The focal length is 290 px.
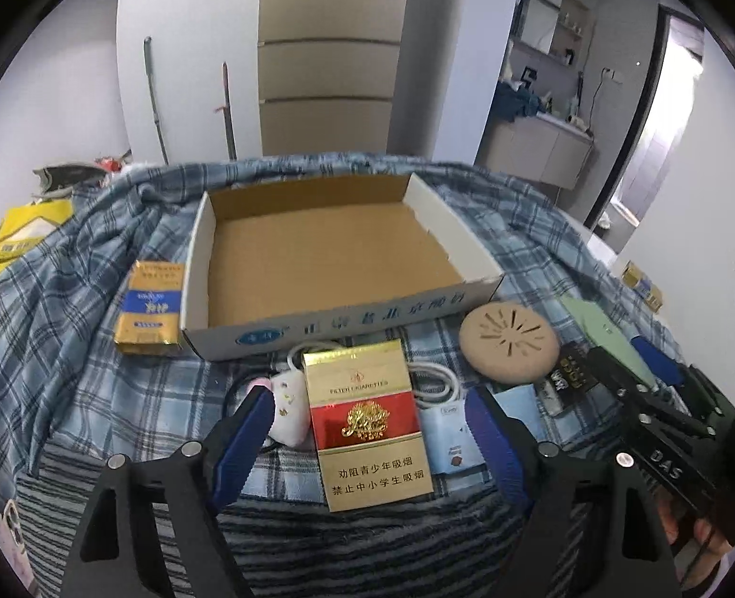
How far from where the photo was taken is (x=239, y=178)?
355mm

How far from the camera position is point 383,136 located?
1099 millimetres

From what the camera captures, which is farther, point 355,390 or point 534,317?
point 534,317

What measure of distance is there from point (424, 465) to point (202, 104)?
180.6 centimetres

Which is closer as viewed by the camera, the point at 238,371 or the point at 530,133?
the point at 238,371

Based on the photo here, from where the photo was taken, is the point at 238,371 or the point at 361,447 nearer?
the point at 361,447

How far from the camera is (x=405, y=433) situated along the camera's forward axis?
0.140 m

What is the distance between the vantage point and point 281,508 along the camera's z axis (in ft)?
0.380

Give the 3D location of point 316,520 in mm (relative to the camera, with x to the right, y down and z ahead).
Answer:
(-27, 116, 120)

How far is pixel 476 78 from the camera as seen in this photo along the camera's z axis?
96.3cm

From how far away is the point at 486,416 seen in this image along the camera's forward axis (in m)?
0.089

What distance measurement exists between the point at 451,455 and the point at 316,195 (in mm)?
287

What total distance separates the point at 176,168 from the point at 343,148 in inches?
37.24

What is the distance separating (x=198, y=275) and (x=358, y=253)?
14.9 centimetres

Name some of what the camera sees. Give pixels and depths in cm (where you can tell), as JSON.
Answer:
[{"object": "tan round disc", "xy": [510, 344], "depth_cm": 19.6}, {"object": "blue tissue pack", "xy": [449, 432], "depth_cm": 14.8}, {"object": "striped cloth", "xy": [370, 551], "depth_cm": 9.8}, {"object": "white cable", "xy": [432, 380]}, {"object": "empty cardboard box", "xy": [332, 256], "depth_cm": 27.4}]

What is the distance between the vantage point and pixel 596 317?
0.556 ft

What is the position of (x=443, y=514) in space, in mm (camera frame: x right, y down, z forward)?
(42, 119, 126)

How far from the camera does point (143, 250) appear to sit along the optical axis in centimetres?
24.5
